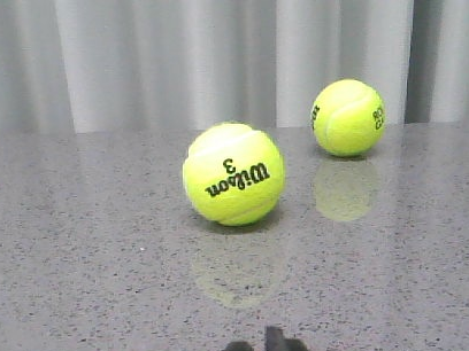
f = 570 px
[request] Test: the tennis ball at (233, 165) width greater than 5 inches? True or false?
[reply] False.
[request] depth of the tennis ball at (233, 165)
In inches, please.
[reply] 13.6 inches.
